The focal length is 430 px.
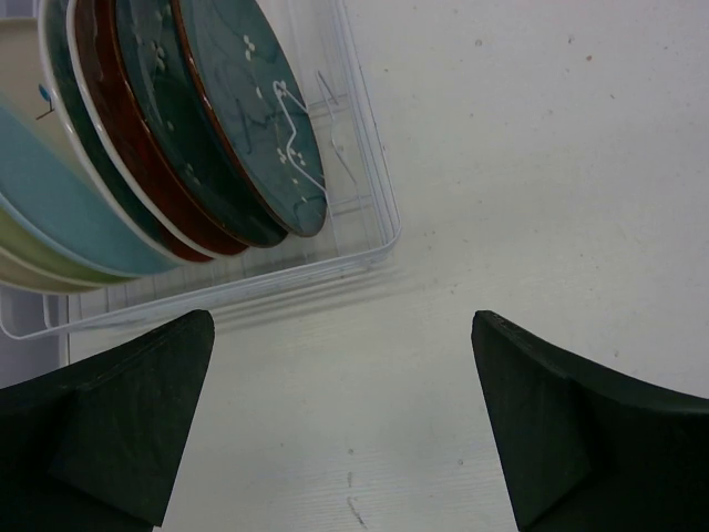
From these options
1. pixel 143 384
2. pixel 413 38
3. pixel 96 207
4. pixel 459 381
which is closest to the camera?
pixel 143 384

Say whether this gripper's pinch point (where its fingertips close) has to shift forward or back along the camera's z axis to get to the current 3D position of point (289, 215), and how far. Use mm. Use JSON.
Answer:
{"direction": "forward", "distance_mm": 142}

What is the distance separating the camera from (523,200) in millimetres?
397

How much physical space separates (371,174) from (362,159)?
0.02 m

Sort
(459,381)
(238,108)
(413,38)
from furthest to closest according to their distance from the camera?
(413,38) > (459,381) > (238,108)

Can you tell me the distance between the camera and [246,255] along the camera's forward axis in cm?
42.1

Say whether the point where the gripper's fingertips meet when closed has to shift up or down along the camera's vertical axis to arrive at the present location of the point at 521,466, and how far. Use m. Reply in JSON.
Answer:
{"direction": "down", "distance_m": 0.032}

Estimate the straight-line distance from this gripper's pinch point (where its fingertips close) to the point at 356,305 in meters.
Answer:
0.25

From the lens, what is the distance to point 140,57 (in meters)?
0.27

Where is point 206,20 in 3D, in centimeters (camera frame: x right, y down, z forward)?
(-9.4, -15.6, 26.6)

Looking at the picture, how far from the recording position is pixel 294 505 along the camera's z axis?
1.205 ft

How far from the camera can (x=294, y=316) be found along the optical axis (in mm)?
403

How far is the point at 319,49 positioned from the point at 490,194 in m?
0.24

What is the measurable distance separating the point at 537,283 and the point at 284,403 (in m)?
0.25

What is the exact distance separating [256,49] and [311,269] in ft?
0.63

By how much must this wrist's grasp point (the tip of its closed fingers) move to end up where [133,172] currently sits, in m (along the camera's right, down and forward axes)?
(-0.119, -0.072, 0.091)

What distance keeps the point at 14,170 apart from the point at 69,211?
0.121 ft

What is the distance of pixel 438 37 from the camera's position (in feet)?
1.46

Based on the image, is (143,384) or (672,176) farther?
(672,176)

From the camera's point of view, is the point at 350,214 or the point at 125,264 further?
the point at 350,214

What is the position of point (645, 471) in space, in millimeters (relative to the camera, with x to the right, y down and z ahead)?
(41, 29, 61)

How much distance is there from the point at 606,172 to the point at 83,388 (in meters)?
0.43

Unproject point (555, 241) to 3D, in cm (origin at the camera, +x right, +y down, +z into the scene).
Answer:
(17.7, -2.7, 38.4)

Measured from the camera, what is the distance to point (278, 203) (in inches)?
10.99

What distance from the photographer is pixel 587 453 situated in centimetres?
7.5

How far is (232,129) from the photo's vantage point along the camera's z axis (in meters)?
0.25
